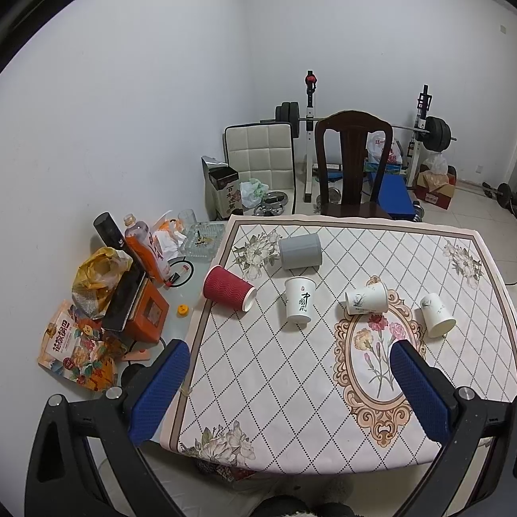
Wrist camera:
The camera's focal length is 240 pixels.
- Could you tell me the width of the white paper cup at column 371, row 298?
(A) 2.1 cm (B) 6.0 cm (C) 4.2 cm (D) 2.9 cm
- (B) 6.0 cm
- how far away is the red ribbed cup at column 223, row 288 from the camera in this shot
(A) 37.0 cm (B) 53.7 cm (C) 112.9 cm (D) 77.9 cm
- (B) 53.7 cm
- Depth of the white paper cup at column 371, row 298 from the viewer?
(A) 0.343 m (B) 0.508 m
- (B) 0.508 m
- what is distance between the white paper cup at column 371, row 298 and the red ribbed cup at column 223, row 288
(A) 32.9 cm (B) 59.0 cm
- (A) 32.9 cm
